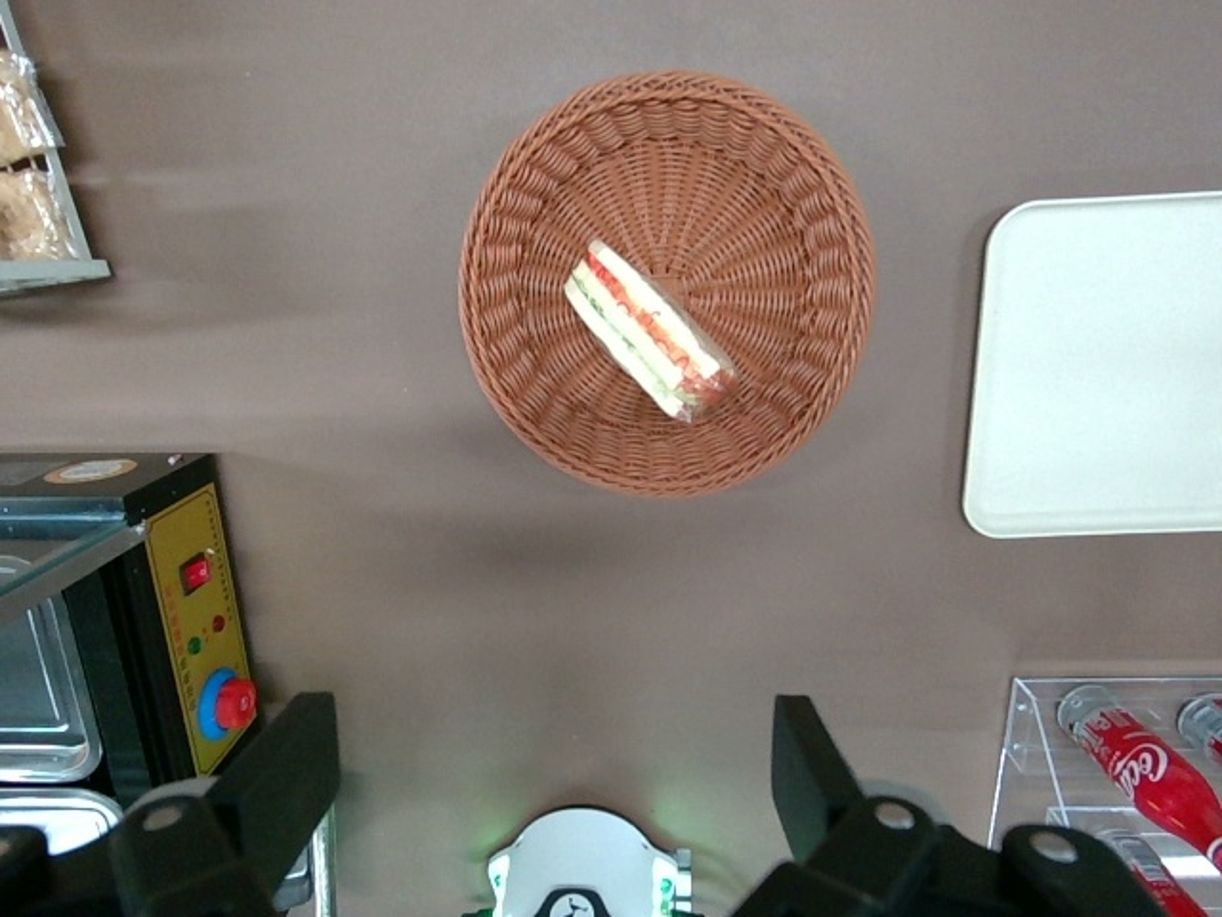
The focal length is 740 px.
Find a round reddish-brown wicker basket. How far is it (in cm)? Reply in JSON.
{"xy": [526, 213], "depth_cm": 53.9}
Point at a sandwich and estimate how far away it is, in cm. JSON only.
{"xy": [650, 333], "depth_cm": 49.3}
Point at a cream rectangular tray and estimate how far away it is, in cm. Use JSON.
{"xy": [1100, 365], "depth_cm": 57.7}
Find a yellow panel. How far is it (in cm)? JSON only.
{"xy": [191, 612], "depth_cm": 57.9}
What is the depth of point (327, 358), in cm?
59.8
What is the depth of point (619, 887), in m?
0.65
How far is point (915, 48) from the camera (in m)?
0.52
